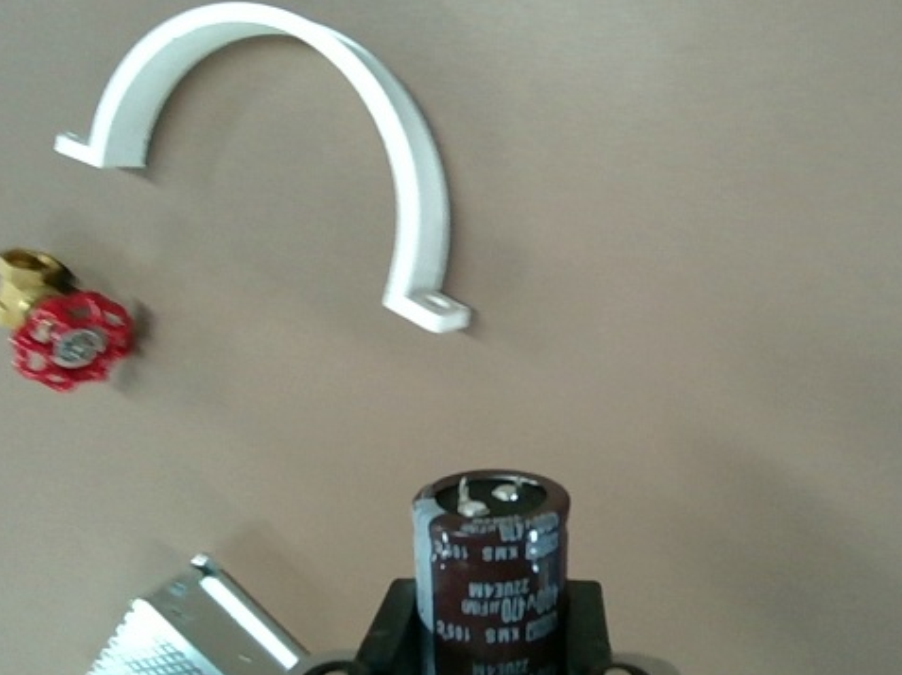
A helper must lay a rope straight from the camera to one object. Which requires the longest rope, the dark brown capacitor @ (x=488, y=524) or the white curved clamp @ (x=190, y=36)? the white curved clamp
Would it be correct to say the dark brown capacitor @ (x=488, y=524) sits farther from the lens than the red wheel @ (x=72, y=335)? no
Suppose the dark brown capacitor @ (x=488, y=524) and the red wheel @ (x=72, y=335) switched positions. On which side of the red wheel @ (x=72, y=335) would the dark brown capacitor @ (x=488, y=524) then be, right or left? left
So that the arms' paths don't cross, which object should the left-hand arm in the image handle, the white curved clamp @ (x=190, y=36) or the dark brown capacitor @ (x=488, y=524)? the white curved clamp
